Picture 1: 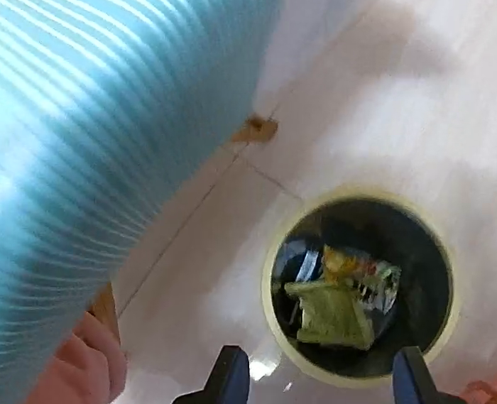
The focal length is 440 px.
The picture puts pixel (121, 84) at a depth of 11 centimeters.
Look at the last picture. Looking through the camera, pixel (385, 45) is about 96 centimeters away.
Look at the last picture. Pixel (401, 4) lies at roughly 99 centimeters from the camera.
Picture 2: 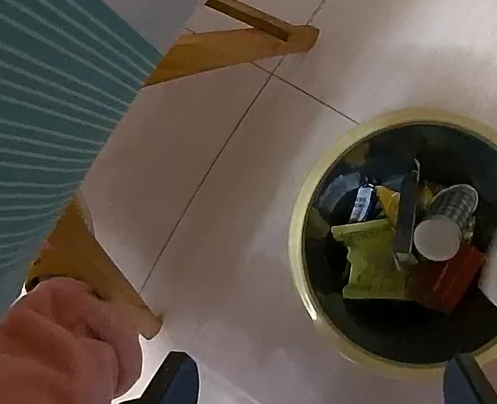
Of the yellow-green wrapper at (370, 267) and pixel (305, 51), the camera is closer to the yellow-green wrapper at (370, 267).
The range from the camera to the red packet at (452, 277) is 50 centimeters.
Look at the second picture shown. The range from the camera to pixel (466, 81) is 63 centimeters.
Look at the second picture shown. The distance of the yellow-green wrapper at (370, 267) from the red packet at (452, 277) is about 11 centimeters.
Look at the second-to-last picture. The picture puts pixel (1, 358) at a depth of 11 centimeters.
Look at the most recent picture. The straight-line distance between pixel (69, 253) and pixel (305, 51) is 50 centimeters.
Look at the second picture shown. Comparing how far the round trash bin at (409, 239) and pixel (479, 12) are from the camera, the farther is pixel (479, 12).
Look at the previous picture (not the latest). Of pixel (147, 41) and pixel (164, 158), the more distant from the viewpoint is pixel (164, 158).
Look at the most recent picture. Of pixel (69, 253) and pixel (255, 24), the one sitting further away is pixel (255, 24).
